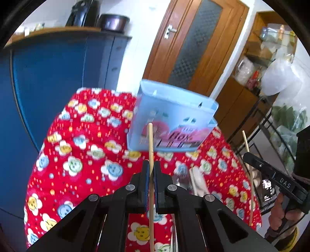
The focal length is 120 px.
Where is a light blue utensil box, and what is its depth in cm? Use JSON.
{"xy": [174, 116], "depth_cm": 20.3}
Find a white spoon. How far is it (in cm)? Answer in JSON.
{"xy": [197, 180], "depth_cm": 22.7}
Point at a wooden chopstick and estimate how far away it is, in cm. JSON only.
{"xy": [150, 139], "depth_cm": 12.8}
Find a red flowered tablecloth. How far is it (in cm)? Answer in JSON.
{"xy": [81, 147], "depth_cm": 22.0}
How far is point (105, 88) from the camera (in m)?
1.069
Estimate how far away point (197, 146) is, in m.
0.300
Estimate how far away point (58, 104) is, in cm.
47.0
